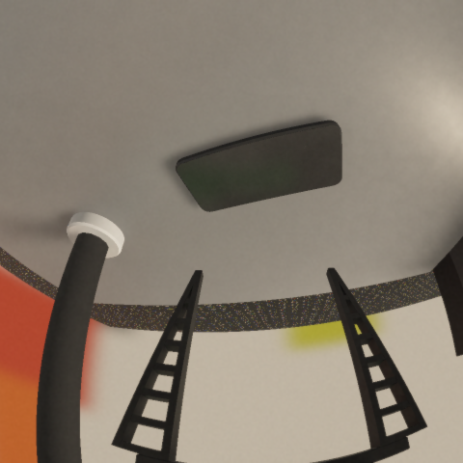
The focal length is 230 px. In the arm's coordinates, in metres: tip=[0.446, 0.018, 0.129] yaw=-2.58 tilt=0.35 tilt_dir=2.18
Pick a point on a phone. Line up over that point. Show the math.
Phone: pixel (264, 166)
Where the gripper would land: (257, 165)
Offset right in the image: about 0.007 m
Offset up in the image: about -0.001 m
Image right, in the arm's axes = (cos(yaw), sin(yaw)) = (cos(-2.58), sin(-2.58)) = (-0.846, -0.533)
Image up, in the arm's axes = (-sin(yaw), cos(yaw)) = (0.533, -0.846)
Move = offset right * image right + offset up * image up = 0.007 * (-0.846, -0.533) + (-0.001) * (0.533, -0.846) = (-0.006, -0.003) m
New position = tip + move = (0.446, 0.018) + (-0.006, -0.003) = (0.440, 0.015) m
Distance to move = sqrt((-0.006)^2 + (-0.003)^2) = 0.007 m
Lined up already (within 0.02 m)? 0.007 < 0.02, so yes
